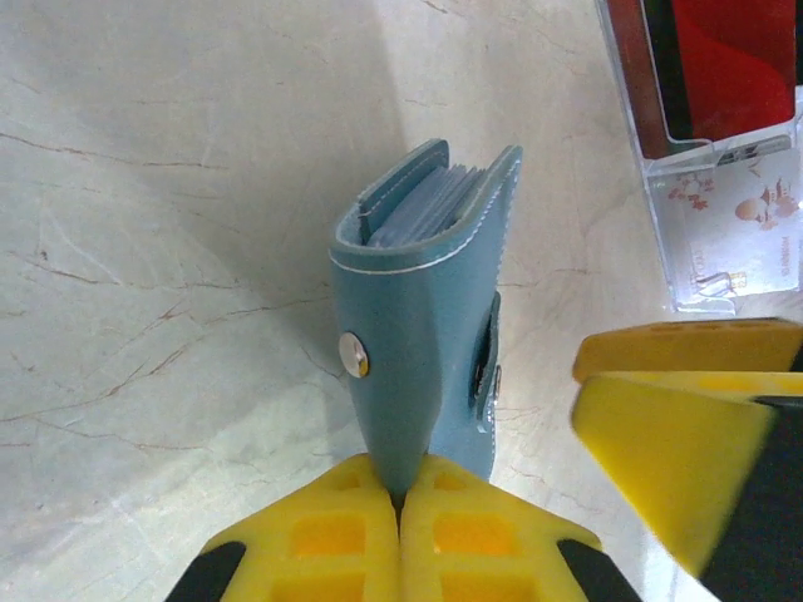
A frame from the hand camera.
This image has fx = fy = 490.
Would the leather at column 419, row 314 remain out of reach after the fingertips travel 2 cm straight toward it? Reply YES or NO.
YES
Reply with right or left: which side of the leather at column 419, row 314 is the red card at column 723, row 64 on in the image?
right
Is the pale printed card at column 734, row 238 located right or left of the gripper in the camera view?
right
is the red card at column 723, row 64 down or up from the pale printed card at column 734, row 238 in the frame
up
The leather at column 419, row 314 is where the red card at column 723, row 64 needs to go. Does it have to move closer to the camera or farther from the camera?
closer
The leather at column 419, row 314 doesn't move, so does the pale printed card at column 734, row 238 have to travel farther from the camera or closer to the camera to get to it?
closer
